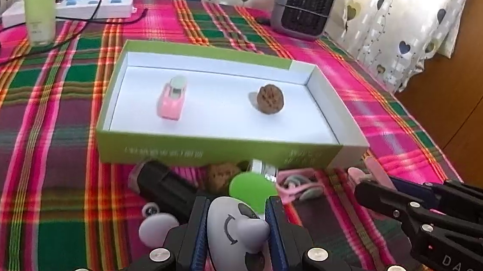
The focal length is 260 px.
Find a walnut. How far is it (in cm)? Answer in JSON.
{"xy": [270, 98], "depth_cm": 27.0}
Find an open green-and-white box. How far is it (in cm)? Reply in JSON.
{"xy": [219, 147], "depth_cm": 19.7}
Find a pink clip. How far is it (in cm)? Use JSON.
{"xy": [173, 98], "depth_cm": 23.1}
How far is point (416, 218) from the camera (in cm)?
12.4
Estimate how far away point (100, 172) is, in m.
0.183
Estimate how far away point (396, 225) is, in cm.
21.7
